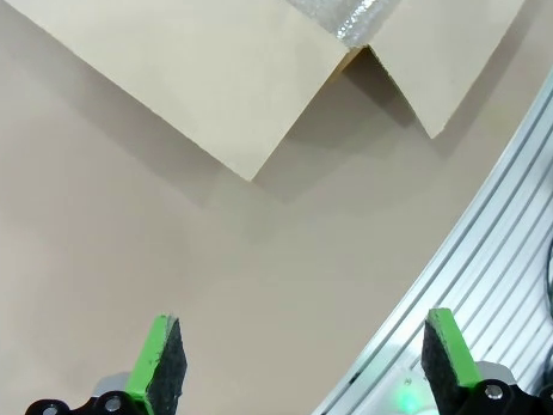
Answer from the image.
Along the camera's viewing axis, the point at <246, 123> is 0.324 m out.
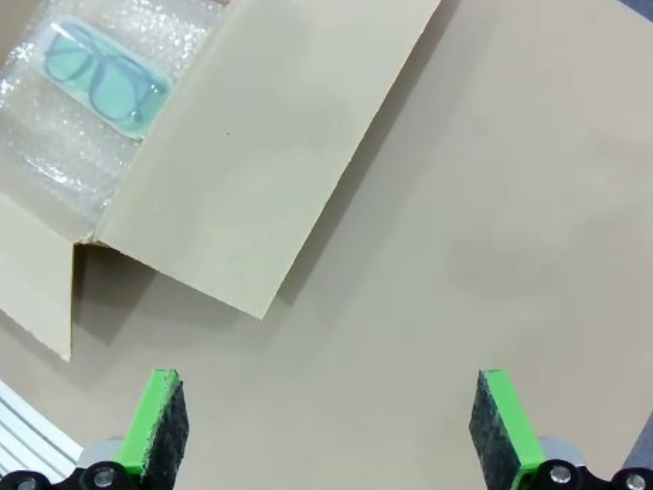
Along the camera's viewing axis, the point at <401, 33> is 0.359 m out.
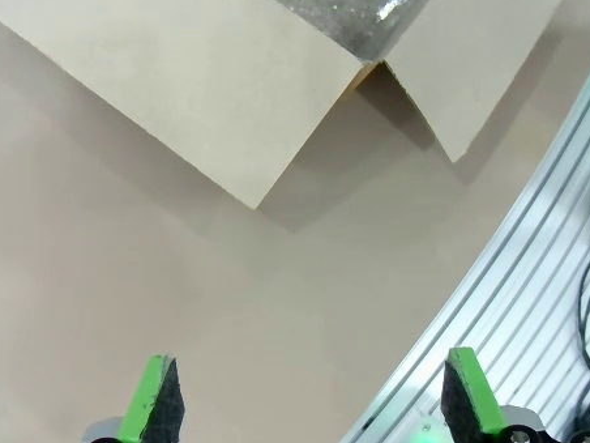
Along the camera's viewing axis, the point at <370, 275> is 0.400 m out.
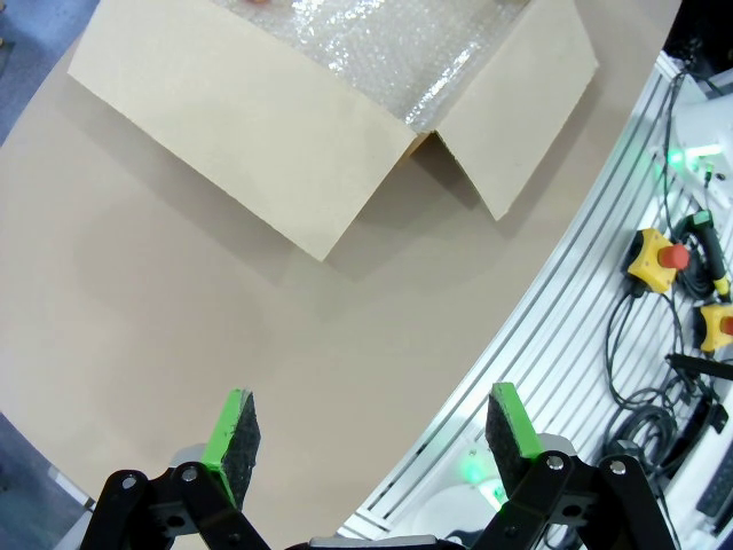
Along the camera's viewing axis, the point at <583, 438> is 0.586 m out.
